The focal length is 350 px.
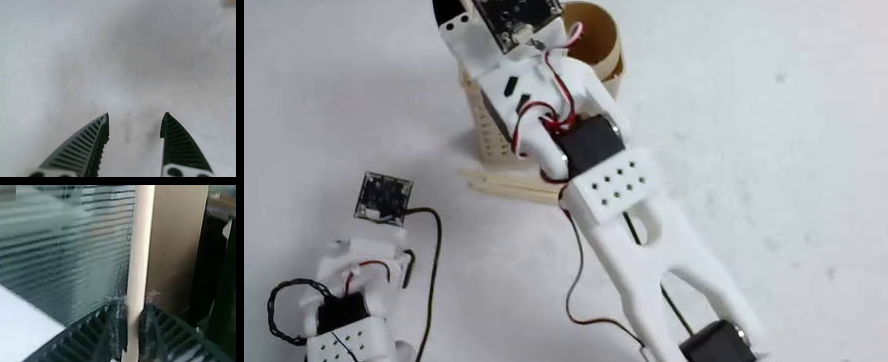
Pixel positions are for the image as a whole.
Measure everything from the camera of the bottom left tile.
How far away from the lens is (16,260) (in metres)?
0.904

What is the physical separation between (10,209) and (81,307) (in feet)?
1.469

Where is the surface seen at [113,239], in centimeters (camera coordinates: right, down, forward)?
(-1.4, -11.2, 117.3)

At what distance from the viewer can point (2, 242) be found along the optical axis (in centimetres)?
85.1

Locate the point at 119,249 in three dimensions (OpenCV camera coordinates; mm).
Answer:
(4, -81, 1216)

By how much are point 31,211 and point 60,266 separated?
208 mm

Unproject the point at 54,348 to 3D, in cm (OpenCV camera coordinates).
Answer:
(-1.8, 2.2, 10.7)

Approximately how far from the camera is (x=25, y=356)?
1.630 feet

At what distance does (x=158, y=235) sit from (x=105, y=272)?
0.737 ft

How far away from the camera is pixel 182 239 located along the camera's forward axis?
53.33 inches

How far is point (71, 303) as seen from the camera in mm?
1136

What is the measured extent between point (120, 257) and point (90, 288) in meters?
0.154

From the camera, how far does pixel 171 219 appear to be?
1.244 metres

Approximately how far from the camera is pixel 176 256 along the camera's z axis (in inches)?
54.14

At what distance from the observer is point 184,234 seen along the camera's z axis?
1362 millimetres

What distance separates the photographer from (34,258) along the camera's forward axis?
3.104ft

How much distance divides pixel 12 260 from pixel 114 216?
1.228 ft

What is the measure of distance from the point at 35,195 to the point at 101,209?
0.251 metres
